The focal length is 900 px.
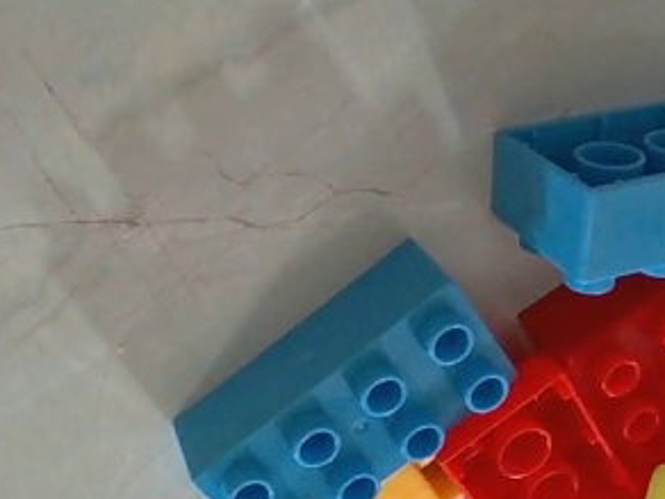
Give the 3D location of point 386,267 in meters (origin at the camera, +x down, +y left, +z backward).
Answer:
(0.003, -0.011, -0.185)

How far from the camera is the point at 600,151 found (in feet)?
0.591

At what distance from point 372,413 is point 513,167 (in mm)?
56

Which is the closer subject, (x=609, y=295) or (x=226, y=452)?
(x=226, y=452)

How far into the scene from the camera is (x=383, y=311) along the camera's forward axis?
6.99 inches

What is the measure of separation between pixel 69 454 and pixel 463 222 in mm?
95

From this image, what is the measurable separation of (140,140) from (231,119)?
17mm

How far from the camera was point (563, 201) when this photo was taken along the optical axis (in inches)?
6.55

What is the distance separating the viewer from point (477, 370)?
18.1 cm

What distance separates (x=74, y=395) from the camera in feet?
0.579

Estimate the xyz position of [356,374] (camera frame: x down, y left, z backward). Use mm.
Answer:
(24, -4, -174)

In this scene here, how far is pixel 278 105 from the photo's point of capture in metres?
0.164

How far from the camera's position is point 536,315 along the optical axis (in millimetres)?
206

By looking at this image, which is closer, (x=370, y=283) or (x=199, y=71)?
(x=199, y=71)

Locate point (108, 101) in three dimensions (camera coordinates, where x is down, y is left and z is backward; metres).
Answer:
(-0.026, 0.039, -0.152)

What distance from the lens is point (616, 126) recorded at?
18.9cm

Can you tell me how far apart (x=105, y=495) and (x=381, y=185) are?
0.088 m

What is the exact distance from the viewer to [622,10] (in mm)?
182

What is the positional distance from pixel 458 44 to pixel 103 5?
2.69 inches

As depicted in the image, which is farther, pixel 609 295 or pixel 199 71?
pixel 609 295

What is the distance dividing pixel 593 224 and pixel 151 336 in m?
0.086
